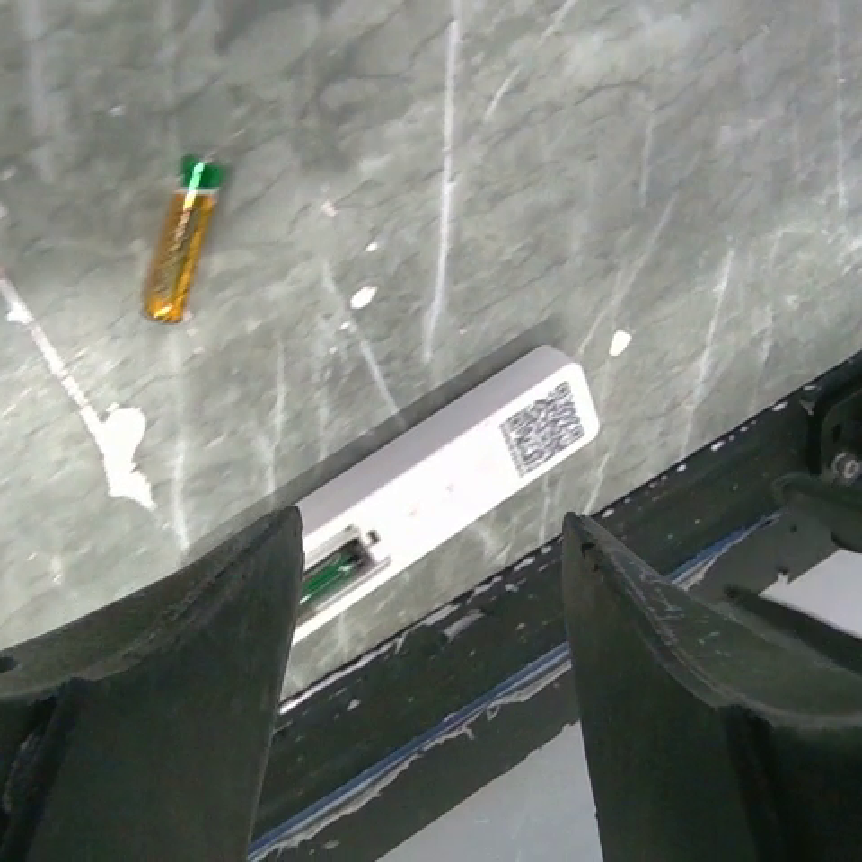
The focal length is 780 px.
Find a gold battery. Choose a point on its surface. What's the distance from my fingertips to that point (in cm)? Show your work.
Where the fingertips would meet: pixel (429, 527), depth: about 14.9 cm
Gold battery: pixel (185, 225), depth: about 19.5 cm
Forward = object depth - fingertip depth = 19.5 - 14.9 = 4.6 cm
Right of the fingertips: about -6.3 cm
Down from the fingertips: about -7.0 cm
Total distance = sqrt(forward^2 + right^2 + down^2) = sqrt(4.6^2 + (-6.3)^2 + (-7.0)^2) = 10.5 cm
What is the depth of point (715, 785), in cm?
5.9
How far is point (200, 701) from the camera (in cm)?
9.4
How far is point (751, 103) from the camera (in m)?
0.273
